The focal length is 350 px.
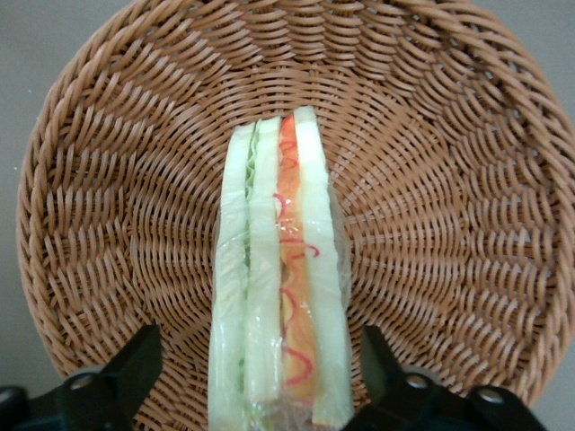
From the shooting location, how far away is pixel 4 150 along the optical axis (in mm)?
234

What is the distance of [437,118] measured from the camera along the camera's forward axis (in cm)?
19.7

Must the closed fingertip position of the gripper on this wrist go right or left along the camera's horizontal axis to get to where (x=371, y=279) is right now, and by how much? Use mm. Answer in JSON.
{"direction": "right", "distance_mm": 63}

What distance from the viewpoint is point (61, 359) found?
196mm

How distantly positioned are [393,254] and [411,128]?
0.075 metres

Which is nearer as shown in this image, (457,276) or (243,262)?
(243,262)

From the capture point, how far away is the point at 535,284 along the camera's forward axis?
178 mm

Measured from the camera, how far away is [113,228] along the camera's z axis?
22.3 cm

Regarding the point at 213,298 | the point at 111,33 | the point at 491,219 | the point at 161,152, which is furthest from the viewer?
the point at 161,152

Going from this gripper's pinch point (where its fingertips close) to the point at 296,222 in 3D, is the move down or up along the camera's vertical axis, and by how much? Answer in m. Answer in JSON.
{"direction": "up", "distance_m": 0.052}

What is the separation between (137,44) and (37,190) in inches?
3.65

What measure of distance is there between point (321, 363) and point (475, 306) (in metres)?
0.135

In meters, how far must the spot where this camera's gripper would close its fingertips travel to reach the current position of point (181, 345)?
0.097

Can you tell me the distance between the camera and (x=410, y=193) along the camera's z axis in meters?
0.206

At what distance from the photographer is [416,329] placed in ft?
0.718

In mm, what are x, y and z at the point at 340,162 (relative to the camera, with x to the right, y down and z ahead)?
(30, -34, 207)

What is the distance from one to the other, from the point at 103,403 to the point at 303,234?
83mm

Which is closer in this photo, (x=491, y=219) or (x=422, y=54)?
(x=422, y=54)

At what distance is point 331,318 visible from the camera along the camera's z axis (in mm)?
123

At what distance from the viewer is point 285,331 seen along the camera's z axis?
0.391 feet

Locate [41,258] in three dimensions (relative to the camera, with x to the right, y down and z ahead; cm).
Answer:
(-13.8, 2.1, 19.2)

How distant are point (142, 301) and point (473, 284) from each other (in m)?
0.212

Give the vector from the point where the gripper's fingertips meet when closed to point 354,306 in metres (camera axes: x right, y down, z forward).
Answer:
(0.053, 0.002, 0.057)

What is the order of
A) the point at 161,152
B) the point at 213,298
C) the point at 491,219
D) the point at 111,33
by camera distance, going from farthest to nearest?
1. the point at 161,152
2. the point at 491,219
3. the point at 111,33
4. the point at 213,298

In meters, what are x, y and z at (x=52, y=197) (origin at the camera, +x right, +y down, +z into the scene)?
(-0.130, -0.013, 0.190)

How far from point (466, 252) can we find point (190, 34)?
19.8 cm

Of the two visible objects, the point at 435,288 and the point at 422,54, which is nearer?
the point at 422,54
